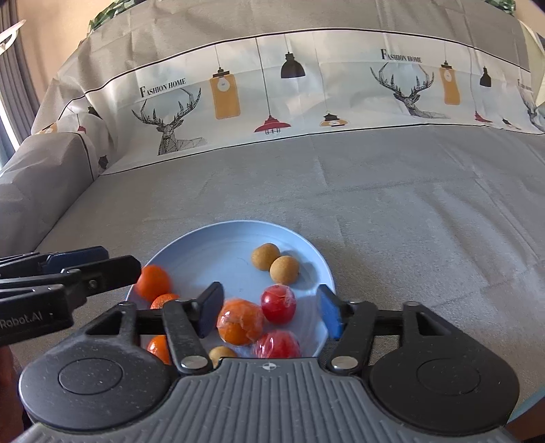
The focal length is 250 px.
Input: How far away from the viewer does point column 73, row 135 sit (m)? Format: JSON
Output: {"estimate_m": 0.401}
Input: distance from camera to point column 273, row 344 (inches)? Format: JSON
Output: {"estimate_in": 6.6}
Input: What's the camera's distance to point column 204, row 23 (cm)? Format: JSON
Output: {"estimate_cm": 44.6}
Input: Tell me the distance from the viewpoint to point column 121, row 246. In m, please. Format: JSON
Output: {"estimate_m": 0.321}
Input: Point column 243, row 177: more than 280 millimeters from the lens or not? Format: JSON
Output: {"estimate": true}
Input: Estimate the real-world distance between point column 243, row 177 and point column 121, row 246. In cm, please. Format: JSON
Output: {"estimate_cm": 21.7}
